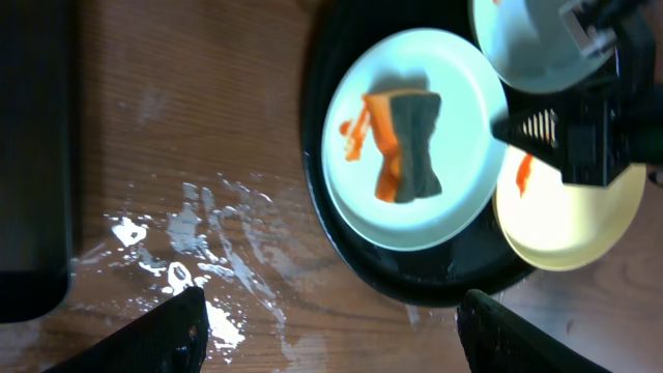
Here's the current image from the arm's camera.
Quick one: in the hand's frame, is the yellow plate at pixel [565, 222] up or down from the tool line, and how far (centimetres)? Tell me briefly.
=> Shift 12.9 centimetres down.
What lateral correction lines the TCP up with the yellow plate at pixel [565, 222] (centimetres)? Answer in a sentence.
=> In the left-right direction, the yellow plate at pixel [565, 222] is displaced from the claw by 26.0 centimetres to the right.
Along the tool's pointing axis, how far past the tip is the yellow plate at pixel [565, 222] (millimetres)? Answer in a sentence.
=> The yellow plate at pixel [565, 222] lies ahead of the gripper tips, along the gripper axis, by 250 millimetres.
